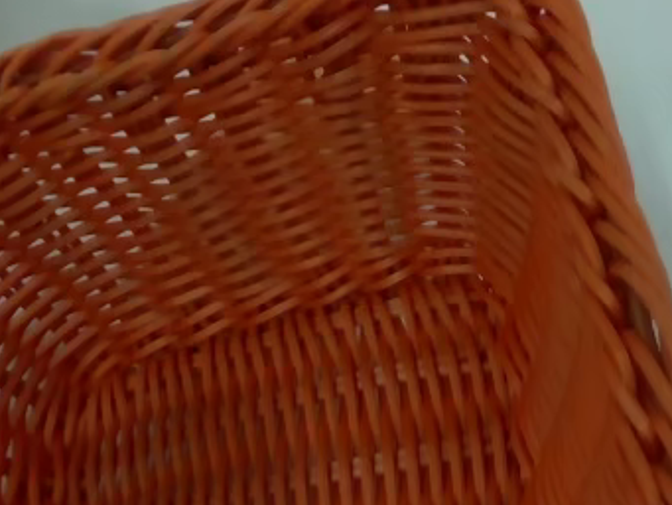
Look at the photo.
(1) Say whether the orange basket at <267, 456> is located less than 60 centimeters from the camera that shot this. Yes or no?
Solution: Yes
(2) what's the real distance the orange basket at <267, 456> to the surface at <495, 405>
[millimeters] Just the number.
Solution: 69
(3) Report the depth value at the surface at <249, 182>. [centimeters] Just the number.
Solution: 33.9
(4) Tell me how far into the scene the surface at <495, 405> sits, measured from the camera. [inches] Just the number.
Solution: 13.3
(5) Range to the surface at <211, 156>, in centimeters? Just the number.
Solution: 33.1
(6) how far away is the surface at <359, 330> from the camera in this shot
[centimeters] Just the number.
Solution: 36.7
